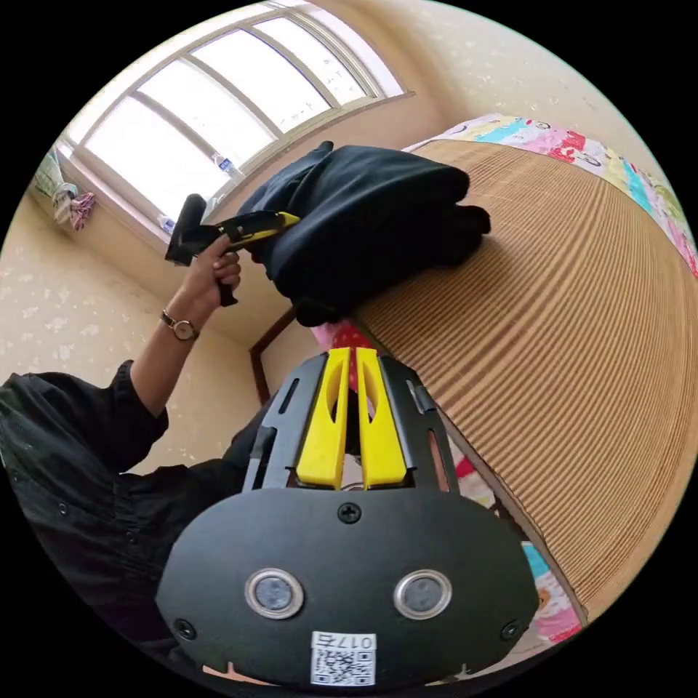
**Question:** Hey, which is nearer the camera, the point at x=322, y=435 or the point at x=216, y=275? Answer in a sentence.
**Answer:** The point at x=322, y=435 sits closer.

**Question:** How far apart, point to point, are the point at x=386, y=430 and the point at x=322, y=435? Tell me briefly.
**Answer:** Around 24 mm, point to point.

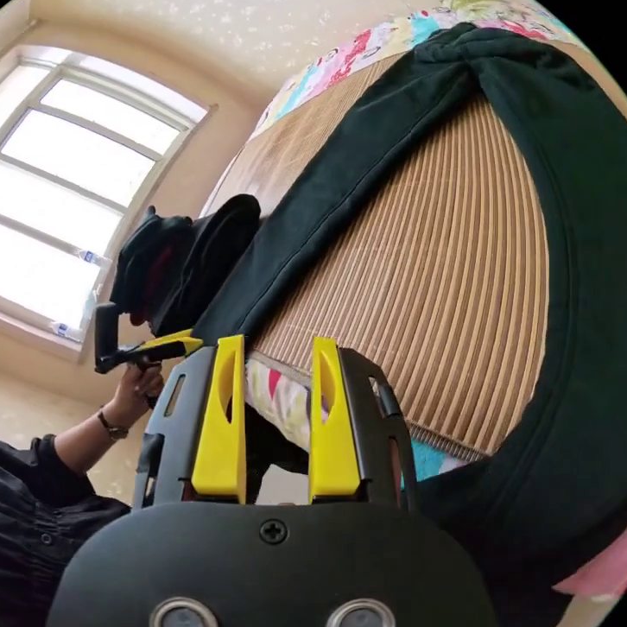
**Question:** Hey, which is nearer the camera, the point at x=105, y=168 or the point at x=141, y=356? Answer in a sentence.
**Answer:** The point at x=141, y=356 sits closer.

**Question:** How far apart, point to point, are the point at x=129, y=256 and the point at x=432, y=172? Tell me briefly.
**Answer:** Around 567 mm, point to point.

